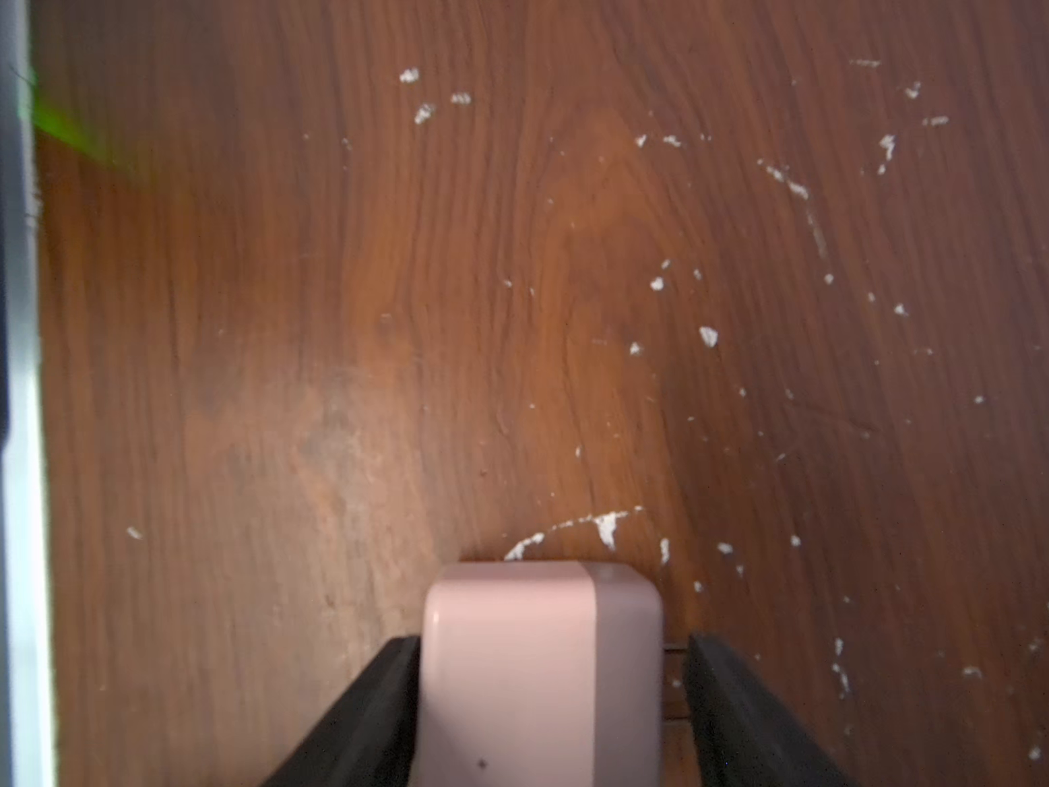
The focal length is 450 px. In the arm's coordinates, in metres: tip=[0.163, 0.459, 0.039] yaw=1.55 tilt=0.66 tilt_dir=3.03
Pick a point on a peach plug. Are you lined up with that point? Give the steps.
Peach plug: pixel (539, 671)
Spot straight below the gripper: (552, 668)
Gap right in the image ≈ -0.005 m
Gap up in the image ≈ 0.006 m
Image right, in the arm's axes = (cos(yaw), sin(yaw)) = (cos(1.55), sin(1.55)) = (0.021, 1.000)
Image up, in the arm's axes = (-sin(yaw), cos(yaw)) = (-1.000, 0.021)
Move = gap right · image right + gap up · image up = -0.005 · (0.021, 1.000) + 0.006 · (-1.000, 0.021) = (-0.006, -0.005) m
New position = tip + move = (0.163, 0.459) + (-0.006, -0.005) = (0.157, 0.454) m
Length of the move = √((-0.006)² + (-0.005)²) = 0.008 m
Lined up (within 0.02 m)? 0.008 < 0.02, so yes
